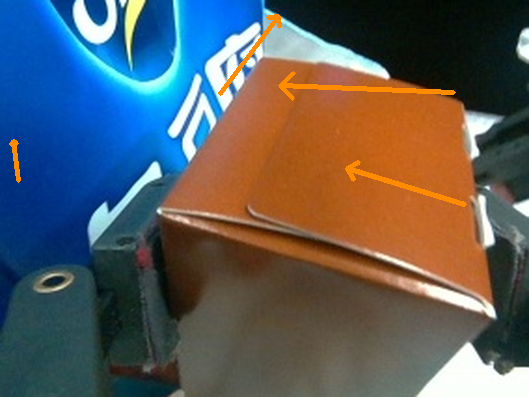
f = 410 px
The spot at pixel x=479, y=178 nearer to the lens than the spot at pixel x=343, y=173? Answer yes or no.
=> no
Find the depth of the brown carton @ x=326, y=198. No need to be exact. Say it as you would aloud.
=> seven centimetres
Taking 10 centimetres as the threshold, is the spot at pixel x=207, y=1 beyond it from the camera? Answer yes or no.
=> yes
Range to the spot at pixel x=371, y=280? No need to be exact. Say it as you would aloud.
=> six centimetres
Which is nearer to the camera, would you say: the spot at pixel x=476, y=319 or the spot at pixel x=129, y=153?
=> the spot at pixel x=476, y=319
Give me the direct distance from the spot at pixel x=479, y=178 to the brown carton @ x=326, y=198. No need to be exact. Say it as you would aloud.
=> twenty-one centimetres
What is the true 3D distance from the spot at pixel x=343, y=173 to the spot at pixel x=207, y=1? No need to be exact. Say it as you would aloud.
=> nine centimetres
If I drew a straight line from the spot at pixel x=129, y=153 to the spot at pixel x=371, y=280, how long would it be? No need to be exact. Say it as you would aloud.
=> seven centimetres
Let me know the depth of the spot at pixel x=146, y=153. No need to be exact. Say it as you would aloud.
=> eleven centimetres
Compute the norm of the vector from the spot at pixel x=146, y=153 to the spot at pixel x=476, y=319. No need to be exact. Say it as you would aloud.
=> eight centimetres
